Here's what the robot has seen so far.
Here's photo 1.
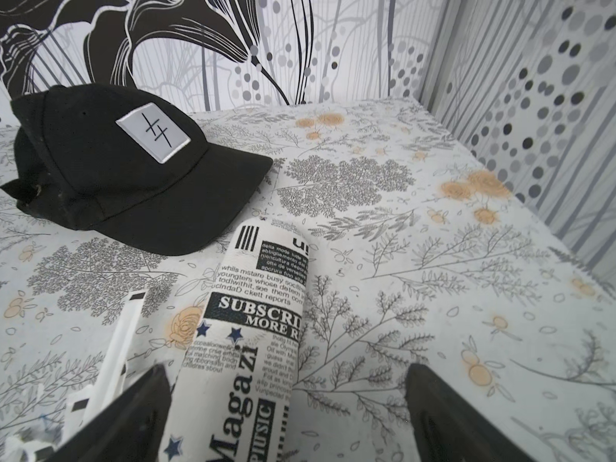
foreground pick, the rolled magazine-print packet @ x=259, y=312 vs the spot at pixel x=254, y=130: the rolled magazine-print packet @ x=259, y=312
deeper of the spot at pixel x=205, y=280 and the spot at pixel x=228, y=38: the spot at pixel x=228, y=38
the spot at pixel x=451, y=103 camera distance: 41.5 centimetres
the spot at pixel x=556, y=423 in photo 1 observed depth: 14.9 centimetres
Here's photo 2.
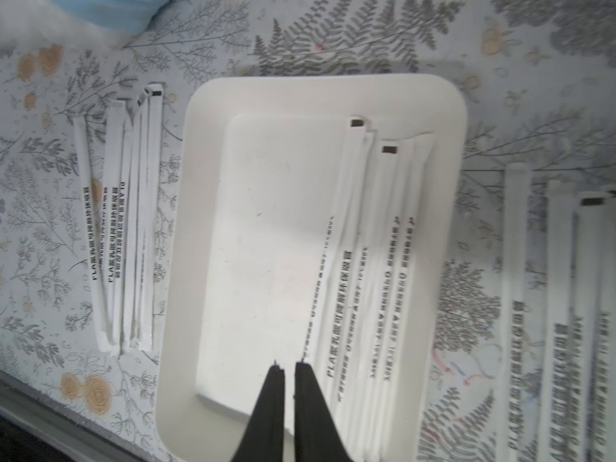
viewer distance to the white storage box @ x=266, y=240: 21.4 centimetres
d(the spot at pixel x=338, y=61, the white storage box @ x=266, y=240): 14.4 centimetres
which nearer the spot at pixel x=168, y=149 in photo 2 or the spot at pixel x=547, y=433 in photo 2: the spot at pixel x=547, y=433 in photo 2
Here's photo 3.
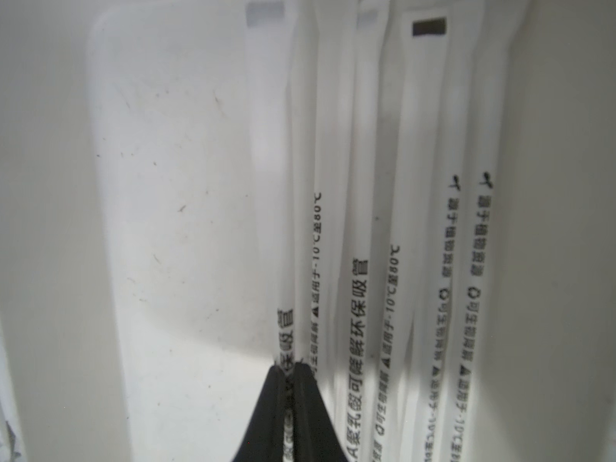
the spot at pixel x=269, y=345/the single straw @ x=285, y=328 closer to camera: the single straw @ x=285, y=328
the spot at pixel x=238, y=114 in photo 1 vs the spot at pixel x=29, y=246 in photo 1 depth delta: 17.8 centimetres
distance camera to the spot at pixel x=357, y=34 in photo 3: 8.9 centimetres
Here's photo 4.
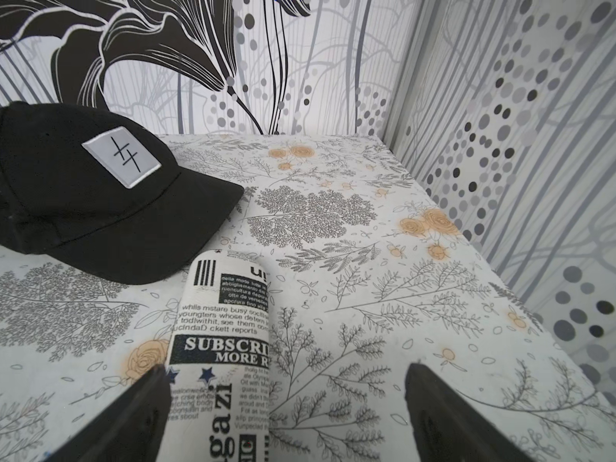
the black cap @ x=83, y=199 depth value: 19.8 centimetres
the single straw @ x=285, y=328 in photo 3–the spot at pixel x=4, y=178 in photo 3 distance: 11.1 centimetres
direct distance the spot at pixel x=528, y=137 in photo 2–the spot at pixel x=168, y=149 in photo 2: 28.4 centimetres
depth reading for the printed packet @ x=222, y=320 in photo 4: 15.7 centimetres
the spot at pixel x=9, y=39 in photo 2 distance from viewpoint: 18.8 centimetres
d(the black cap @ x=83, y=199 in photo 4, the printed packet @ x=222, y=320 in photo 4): 15.6 centimetres
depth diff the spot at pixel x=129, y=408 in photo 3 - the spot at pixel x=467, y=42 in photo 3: 4.7 centimetres
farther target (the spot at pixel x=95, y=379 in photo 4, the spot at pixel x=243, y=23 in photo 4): the spot at pixel x=243, y=23 in photo 4
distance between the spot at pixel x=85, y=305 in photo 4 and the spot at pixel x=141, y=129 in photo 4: 17.3 centimetres
